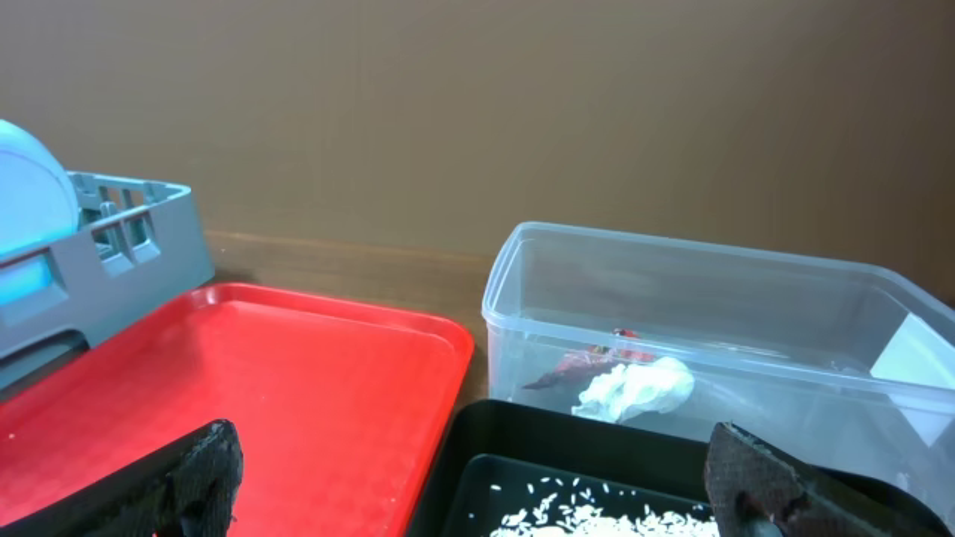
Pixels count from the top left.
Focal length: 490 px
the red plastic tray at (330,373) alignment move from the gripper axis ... 12.0 centimeters to the left, then 17.5 centimeters down
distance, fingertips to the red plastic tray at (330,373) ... 33.1 centimeters
